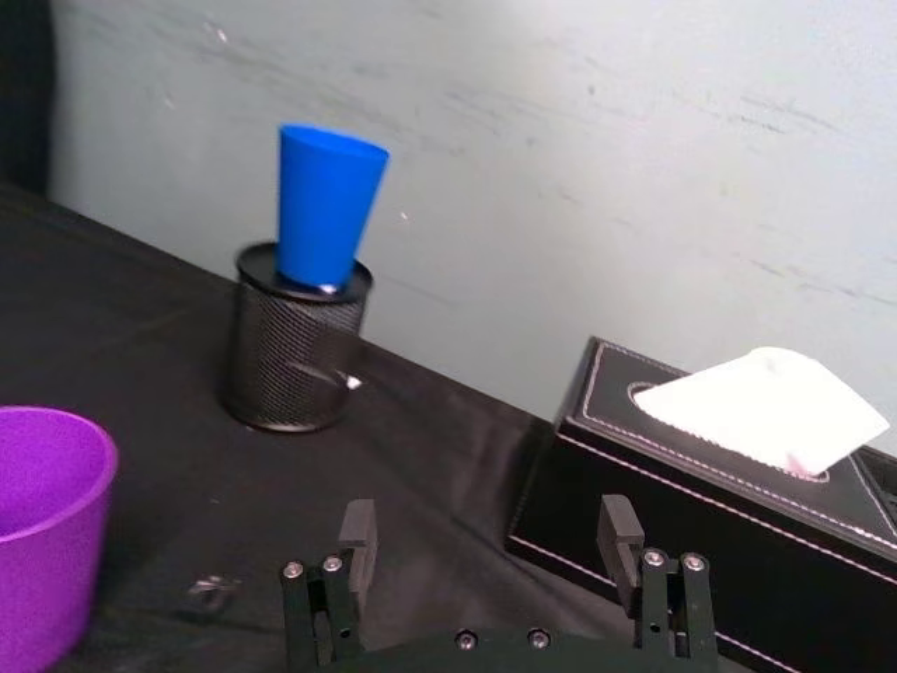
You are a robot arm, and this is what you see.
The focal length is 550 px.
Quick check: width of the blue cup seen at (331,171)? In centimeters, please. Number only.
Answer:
4.9
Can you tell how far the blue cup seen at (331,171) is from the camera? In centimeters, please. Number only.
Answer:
28.9
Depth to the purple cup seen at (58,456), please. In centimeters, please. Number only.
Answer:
20.1
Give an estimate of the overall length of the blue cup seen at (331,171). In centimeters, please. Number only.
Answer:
9.3
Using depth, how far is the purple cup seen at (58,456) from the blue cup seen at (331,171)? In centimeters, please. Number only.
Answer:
17.8
